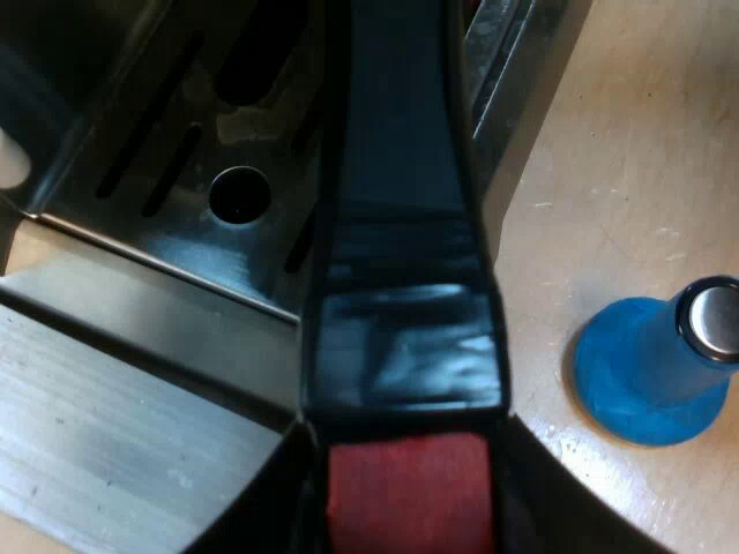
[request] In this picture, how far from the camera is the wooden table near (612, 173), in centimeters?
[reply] About 27.2 cm.
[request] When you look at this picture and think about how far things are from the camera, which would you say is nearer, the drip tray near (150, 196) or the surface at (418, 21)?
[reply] The surface at (418, 21) is nearer the lens.
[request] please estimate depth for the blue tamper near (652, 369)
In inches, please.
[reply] About 8.2 in.
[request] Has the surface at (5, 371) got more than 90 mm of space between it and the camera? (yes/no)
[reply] yes
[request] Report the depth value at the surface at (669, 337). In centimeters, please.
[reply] 19.0 cm, roughly.
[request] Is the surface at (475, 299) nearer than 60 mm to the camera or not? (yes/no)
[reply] no
